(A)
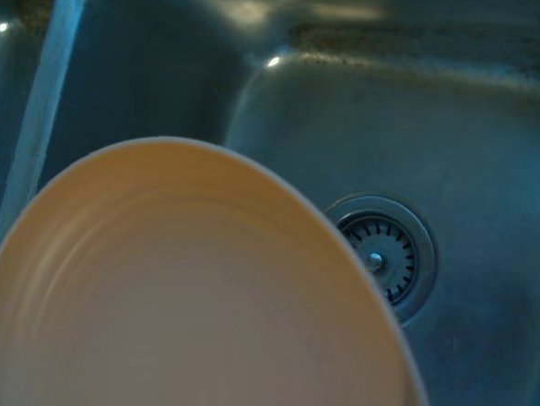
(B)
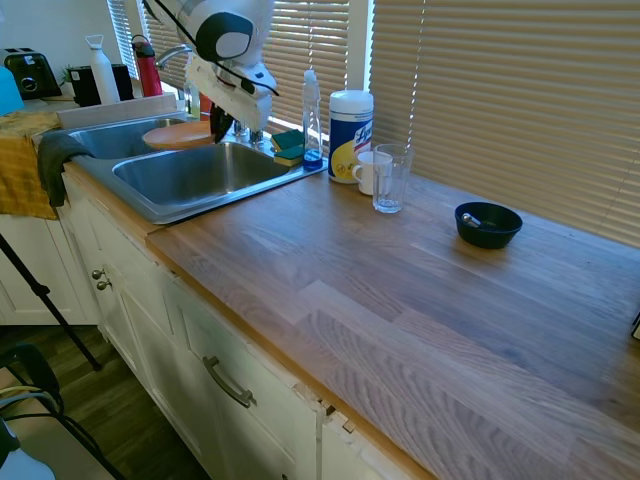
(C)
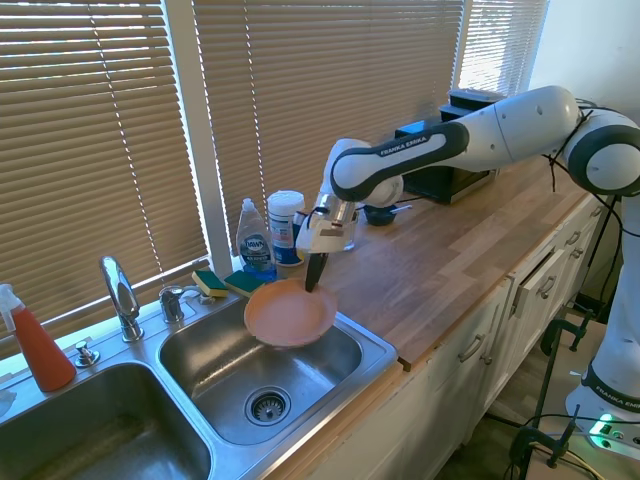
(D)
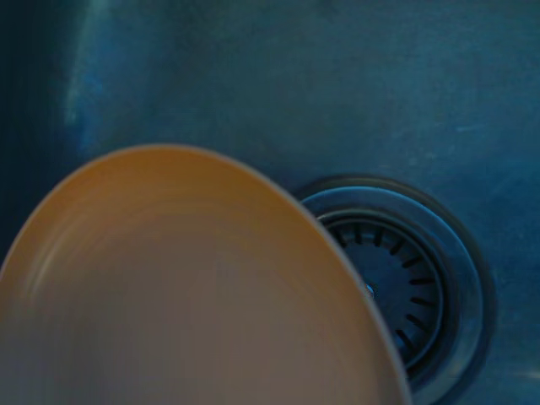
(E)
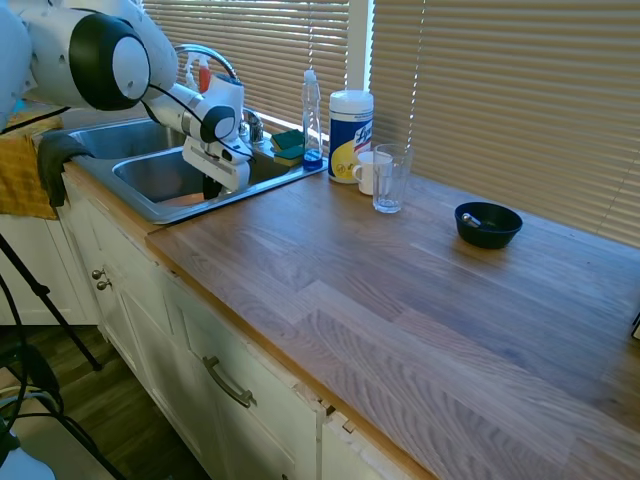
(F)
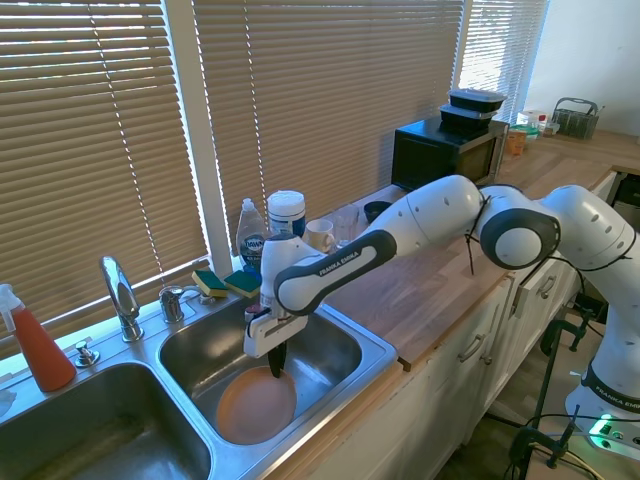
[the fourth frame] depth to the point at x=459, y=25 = 25.7 centimeters
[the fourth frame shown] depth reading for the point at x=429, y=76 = 26.2 centimeters
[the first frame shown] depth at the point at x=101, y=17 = 43.6 centimeters
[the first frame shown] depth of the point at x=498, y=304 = 43.1 centimeters
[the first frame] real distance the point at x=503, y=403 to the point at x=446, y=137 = 21.6 centimeters
